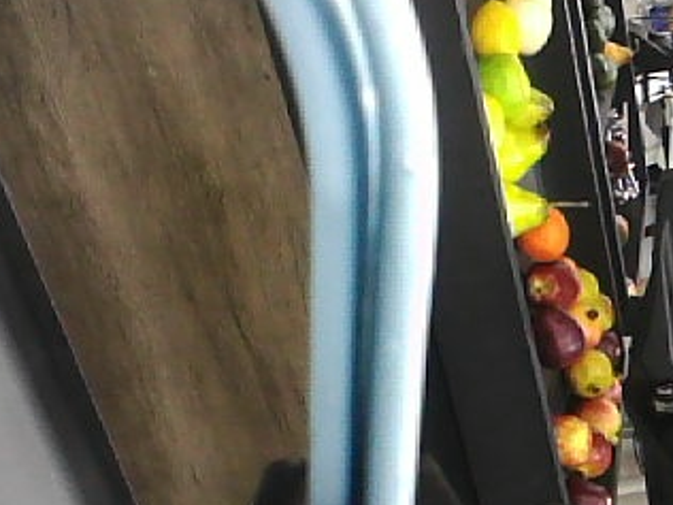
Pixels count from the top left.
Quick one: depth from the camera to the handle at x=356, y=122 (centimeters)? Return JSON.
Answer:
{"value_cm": 8.4}
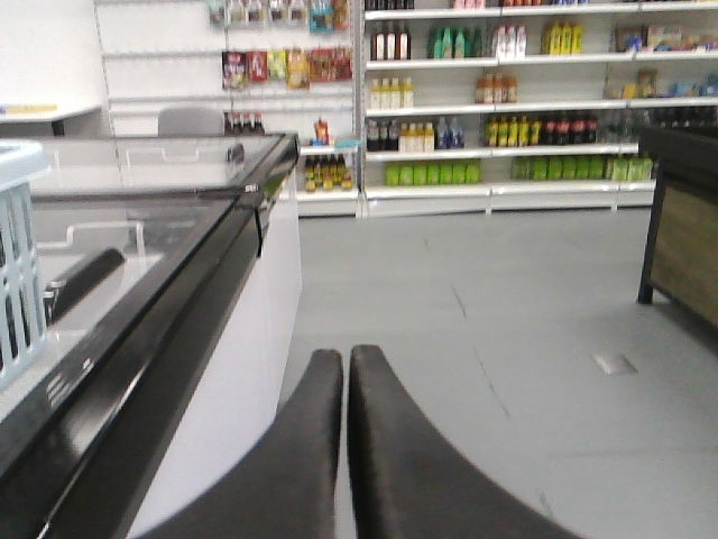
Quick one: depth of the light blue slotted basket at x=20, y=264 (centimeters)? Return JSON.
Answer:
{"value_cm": 37.6}
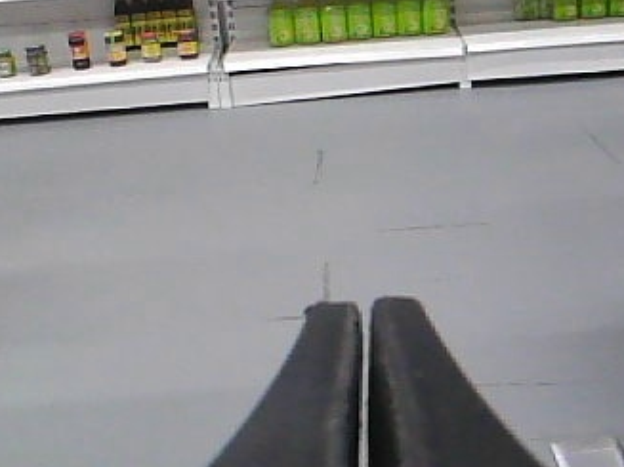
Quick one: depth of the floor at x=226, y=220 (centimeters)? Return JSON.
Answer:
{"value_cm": 257.1}
